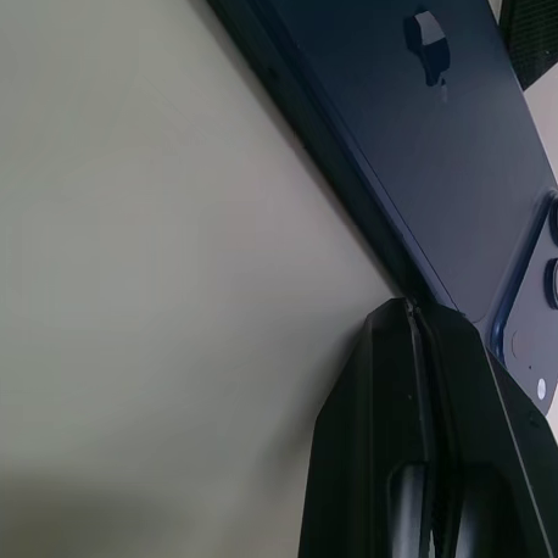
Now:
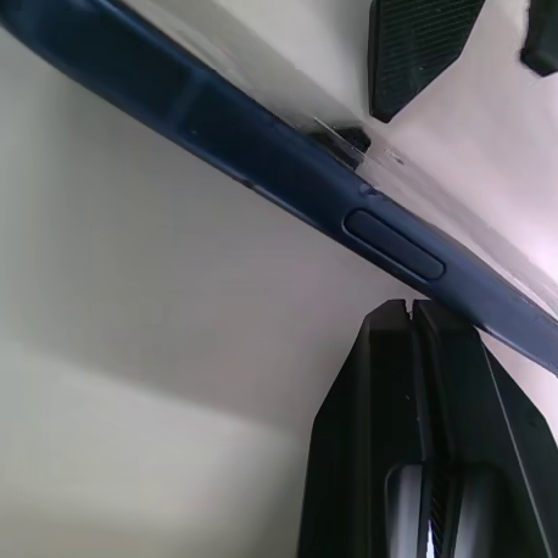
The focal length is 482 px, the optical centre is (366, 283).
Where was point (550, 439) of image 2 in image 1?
on the gripper
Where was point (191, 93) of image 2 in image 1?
moved
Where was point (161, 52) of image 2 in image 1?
moved
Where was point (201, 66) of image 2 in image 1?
moved
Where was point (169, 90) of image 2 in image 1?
moved
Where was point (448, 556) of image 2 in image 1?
on the gripper
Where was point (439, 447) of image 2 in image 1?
on the gripper
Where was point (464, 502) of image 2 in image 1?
on the gripper
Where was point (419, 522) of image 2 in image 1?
on the gripper
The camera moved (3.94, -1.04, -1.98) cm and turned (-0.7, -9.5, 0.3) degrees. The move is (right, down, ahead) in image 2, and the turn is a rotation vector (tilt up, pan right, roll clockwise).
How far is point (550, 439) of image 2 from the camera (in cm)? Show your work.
Same point in image 1: it moves with the camera, so can't triangulate
Depth ~ 6.3 cm
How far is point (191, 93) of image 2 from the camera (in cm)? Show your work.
Same point in image 1: it moved, so can't triangulate
Depth ~ 6.4 cm
